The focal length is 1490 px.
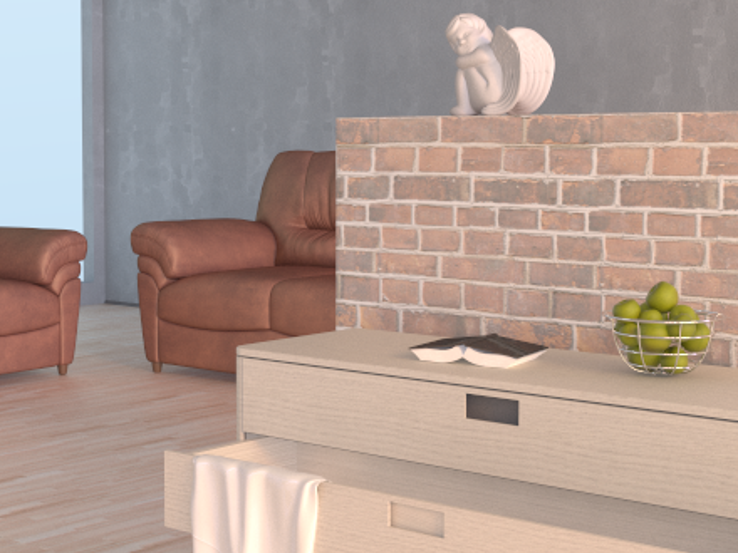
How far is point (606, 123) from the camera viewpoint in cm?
284

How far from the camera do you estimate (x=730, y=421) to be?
7.37 ft

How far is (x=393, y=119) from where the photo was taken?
3140 millimetres

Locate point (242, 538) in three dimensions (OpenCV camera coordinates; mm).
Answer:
(-217, 447, 2540)

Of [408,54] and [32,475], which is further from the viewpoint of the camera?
[408,54]

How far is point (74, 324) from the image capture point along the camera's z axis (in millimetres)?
6312

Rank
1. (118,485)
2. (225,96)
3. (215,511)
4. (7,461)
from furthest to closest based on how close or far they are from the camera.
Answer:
(225,96), (7,461), (118,485), (215,511)

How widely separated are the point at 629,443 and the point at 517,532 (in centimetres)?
25

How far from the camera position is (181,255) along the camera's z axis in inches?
248

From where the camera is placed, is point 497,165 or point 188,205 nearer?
point 497,165

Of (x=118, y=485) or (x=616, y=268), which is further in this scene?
(x=118, y=485)

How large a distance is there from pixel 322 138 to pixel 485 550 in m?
5.83

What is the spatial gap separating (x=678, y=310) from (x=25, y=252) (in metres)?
4.20

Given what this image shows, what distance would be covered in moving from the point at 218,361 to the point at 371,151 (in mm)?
3091

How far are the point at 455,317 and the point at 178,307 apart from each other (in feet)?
10.8

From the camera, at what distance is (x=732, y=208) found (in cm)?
270

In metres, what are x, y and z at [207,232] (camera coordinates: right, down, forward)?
(-0.71, -0.20, 6.50)

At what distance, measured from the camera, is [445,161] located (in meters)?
3.07

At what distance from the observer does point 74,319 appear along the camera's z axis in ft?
20.7

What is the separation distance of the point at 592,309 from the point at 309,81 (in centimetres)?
528

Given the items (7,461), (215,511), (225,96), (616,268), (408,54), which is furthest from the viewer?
(225,96)

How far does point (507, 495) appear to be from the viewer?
105 inches

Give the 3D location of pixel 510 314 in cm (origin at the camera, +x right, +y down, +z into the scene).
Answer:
(28, 7, 300)
